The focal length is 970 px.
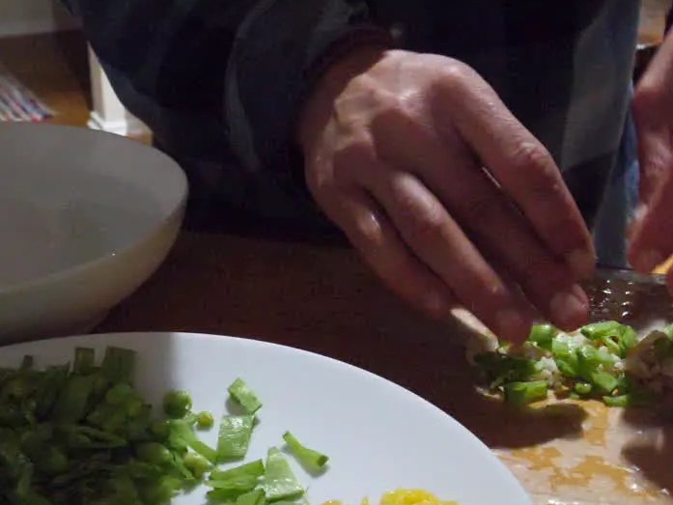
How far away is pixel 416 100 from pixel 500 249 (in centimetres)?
11

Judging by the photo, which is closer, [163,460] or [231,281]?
[163,460]

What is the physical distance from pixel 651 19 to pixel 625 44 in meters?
0.60

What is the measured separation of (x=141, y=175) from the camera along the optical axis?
2.74 feet

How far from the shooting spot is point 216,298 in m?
0.79

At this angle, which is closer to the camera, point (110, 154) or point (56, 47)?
point (110, 154)

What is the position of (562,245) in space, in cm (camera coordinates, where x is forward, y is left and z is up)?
(63, -15, 0)

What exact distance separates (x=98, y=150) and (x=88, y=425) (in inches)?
13.2

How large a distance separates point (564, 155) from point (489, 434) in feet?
1.38

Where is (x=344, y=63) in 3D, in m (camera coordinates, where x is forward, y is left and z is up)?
(0.68, -0.01, 0.13)

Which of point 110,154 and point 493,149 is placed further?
point 110,154

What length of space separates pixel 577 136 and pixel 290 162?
0.39m

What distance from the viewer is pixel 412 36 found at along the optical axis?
903mm

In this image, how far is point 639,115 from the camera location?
0.70 metres

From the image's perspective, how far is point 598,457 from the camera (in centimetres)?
61

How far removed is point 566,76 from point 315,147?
37 cm

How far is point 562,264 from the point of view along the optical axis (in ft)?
2.09

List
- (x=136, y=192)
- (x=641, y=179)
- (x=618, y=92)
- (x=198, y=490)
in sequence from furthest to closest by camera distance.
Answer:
(x=618, y=92) → (x=136, y=192) → (x=641, y=179) → (x=198, y=490)

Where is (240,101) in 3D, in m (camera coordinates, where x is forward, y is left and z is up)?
(0.72, 0.07, 0.11)

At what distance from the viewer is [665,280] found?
2.51 feet

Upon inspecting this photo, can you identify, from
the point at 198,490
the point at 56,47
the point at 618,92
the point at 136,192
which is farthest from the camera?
the point at 56,47

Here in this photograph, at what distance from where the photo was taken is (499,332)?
0.62 m

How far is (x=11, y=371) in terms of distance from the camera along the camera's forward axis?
2.08ft
